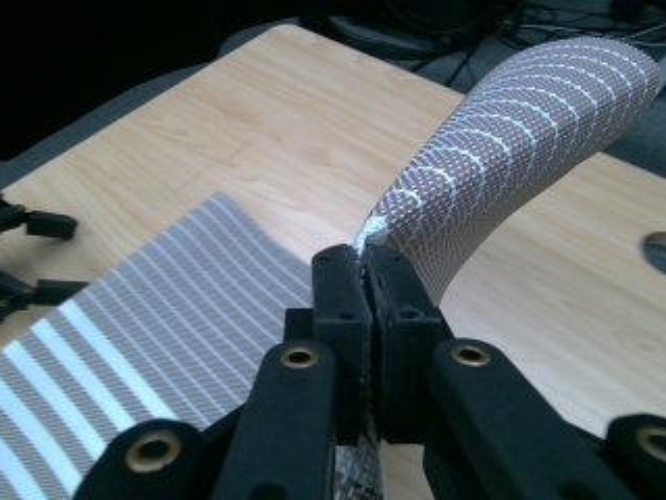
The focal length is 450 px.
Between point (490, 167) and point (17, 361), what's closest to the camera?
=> Point (490, 167) is closer.
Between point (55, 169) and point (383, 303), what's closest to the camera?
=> Point (383, 303) is closer.
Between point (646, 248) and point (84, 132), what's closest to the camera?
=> Point (646, 248) is closer.
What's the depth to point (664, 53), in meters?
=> Maybe 1.606 m.
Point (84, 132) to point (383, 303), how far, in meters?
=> It's about 1.004 m.
